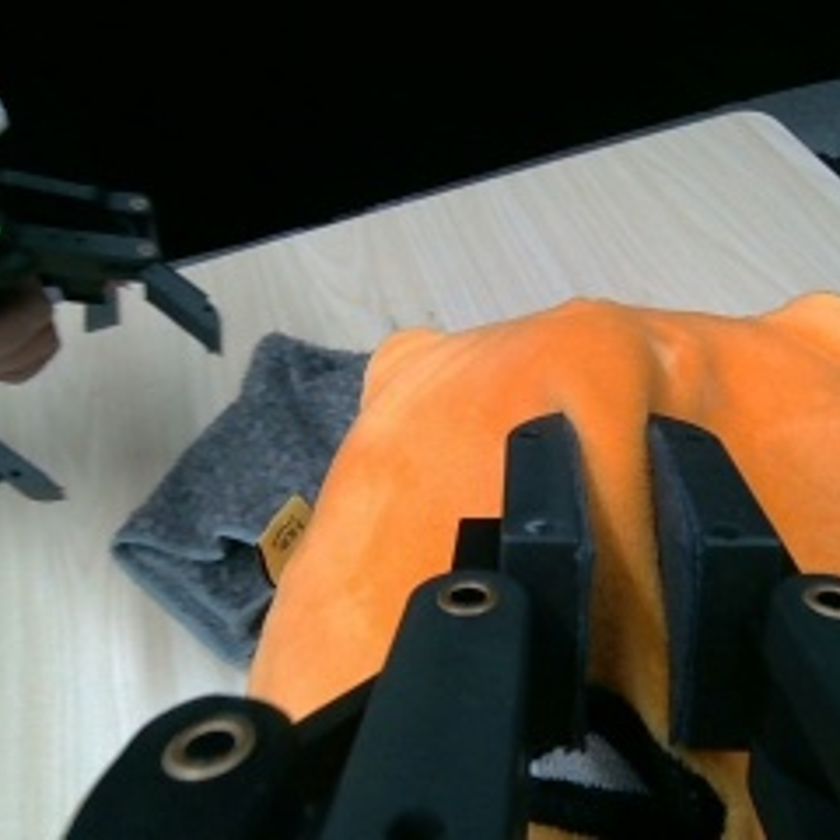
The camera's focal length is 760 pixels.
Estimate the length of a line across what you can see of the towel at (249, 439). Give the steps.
Real size ≈ 16.9 cm
Endpoints: (174, 615), (295, 336)
Apparent size = √((295 - 174)² + (615 - 336)²) = 304 px
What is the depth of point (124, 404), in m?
0.456
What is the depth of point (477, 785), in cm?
4.9
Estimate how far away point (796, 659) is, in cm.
6.2
